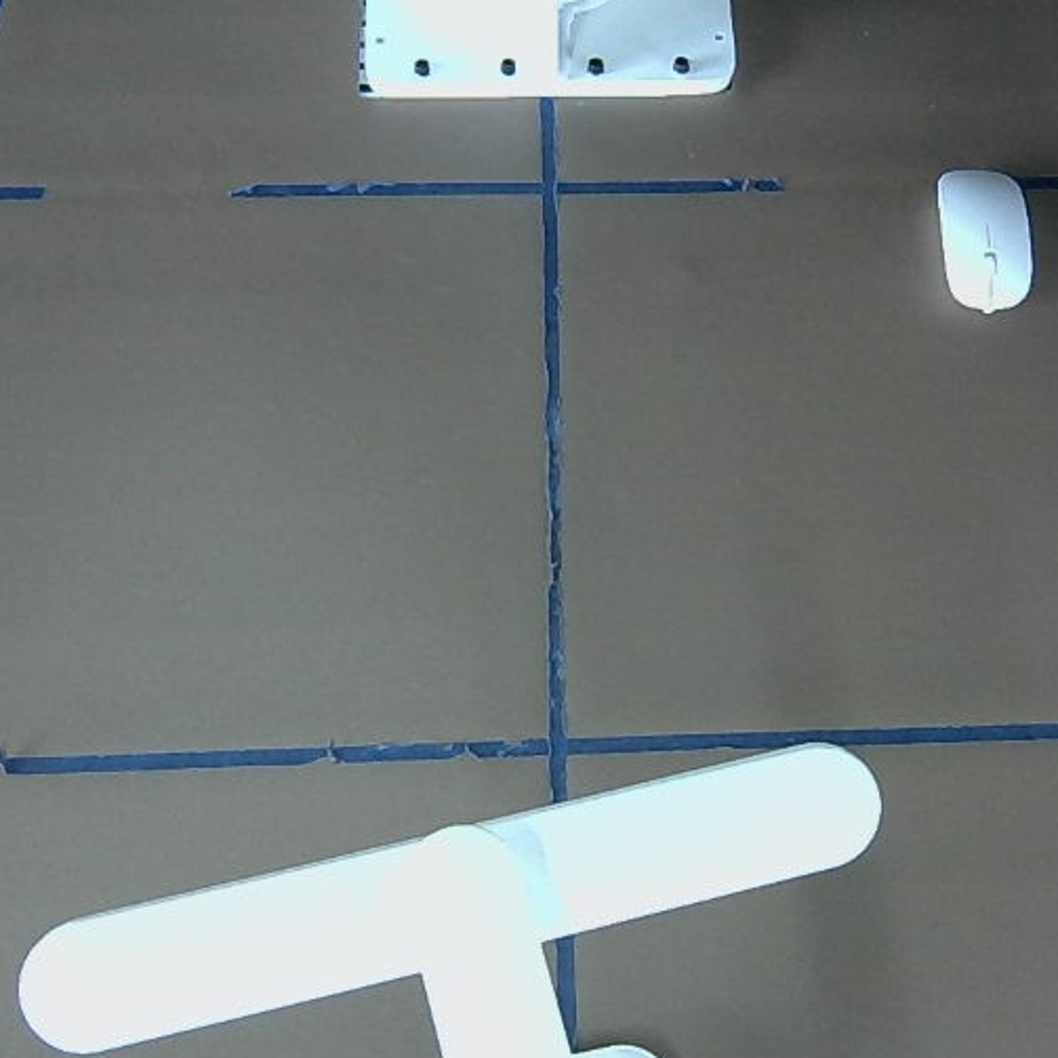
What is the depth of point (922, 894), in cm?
80.8
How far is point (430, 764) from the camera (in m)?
0.828
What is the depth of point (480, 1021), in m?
0.436
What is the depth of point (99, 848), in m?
0.805
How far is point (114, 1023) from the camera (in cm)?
44.3
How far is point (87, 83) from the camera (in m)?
1.015
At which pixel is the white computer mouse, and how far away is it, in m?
(983, 215), 0.974 m
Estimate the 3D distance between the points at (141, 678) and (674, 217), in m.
0.461
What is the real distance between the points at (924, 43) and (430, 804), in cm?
66.2
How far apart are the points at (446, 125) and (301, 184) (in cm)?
10.9
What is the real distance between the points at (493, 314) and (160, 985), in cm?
59.5
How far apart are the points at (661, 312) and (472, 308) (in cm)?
12.5
